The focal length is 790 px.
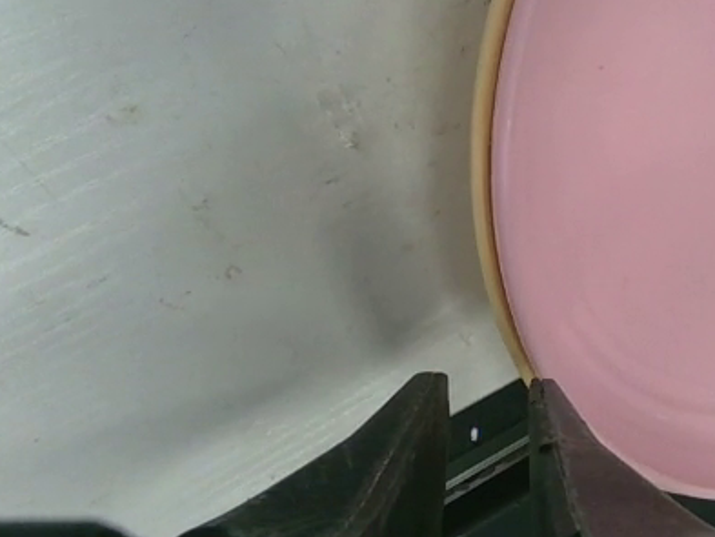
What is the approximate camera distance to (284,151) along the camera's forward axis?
161 mm

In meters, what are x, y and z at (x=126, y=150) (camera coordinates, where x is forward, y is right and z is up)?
(0.154, -0.041, 0.021)

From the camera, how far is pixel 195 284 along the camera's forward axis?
0.546ft

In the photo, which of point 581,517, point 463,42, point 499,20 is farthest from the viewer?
point 463,42

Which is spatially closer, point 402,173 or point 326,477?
point 326,477

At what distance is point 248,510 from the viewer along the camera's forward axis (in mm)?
87

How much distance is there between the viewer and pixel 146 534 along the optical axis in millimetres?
184

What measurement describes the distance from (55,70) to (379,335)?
81mm

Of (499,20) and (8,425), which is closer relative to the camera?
(499,20)

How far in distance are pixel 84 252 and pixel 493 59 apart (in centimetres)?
8.4

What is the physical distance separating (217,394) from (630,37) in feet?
0.375

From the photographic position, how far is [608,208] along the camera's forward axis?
0.168 metres

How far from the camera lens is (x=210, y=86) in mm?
154

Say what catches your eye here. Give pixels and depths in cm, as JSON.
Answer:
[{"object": "tan plate", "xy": [483, 164], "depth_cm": 14.8}]

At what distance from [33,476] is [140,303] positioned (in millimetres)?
42

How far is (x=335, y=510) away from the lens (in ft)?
0.276

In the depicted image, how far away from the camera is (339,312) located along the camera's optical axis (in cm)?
17.6

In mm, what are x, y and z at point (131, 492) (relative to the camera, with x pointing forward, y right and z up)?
(179, -47, -48)
